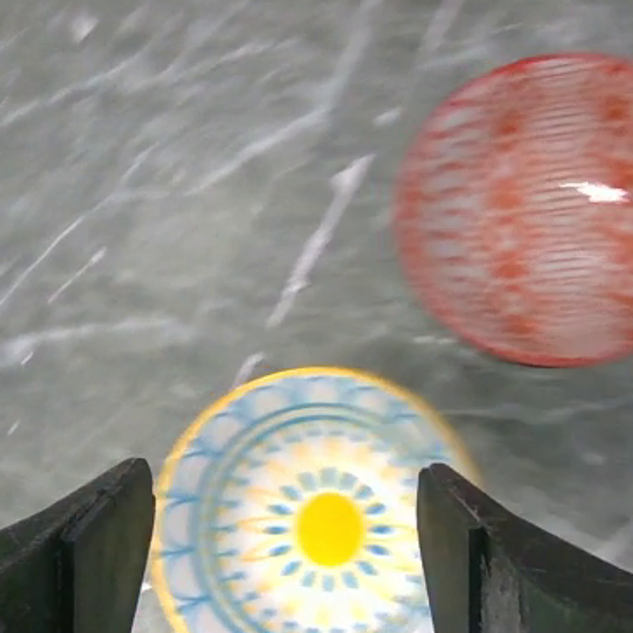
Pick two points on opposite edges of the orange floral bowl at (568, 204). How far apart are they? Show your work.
Actual size ≈ 11.7 cm
Edge pixels: (568, 54), (568, 365)
Size in pixels = 365 − 54 = 311 px
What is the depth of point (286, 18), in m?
0.36
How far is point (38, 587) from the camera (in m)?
0.09
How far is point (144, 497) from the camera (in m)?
0.14
